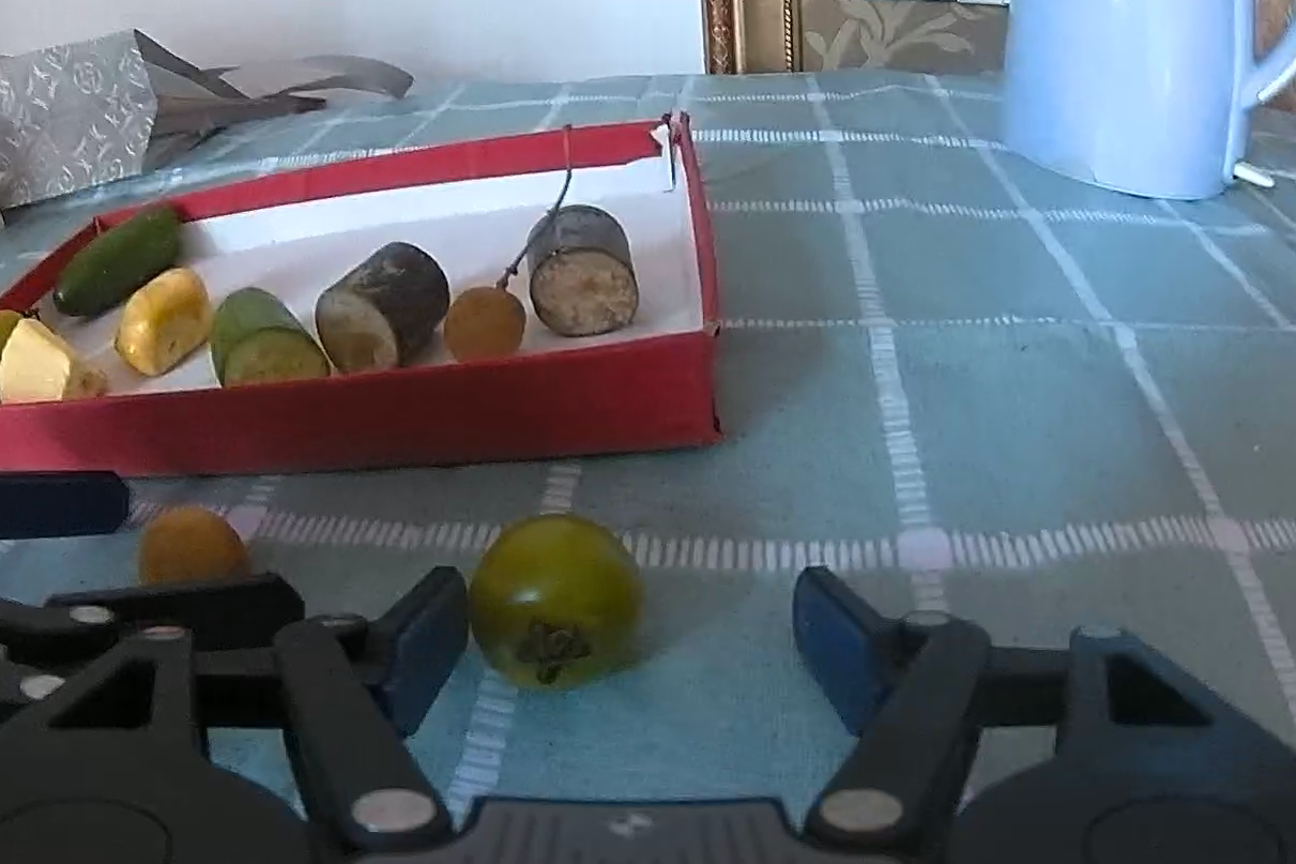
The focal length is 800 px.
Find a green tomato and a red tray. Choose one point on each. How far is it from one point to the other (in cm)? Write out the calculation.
Green tomato: at (553, 601), depth ≈ 14.0 cm
Red tray: at (637, 389), depth ≈ 20.1 cm
Offset across the image ≈ 4.1 cm
Depth offset = 20.1 − 14.0 = 6.1 cm
Total distance = √(offset across the image² + depth offset²) = √(4.1² + 6.1²) = 7.3 cm
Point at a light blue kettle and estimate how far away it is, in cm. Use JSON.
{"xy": [1130, 74], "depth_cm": 33.1}
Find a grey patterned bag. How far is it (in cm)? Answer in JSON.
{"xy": [65, 118], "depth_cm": 50.3}
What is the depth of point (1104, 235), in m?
0.314
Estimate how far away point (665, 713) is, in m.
0.150
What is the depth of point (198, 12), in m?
0.742
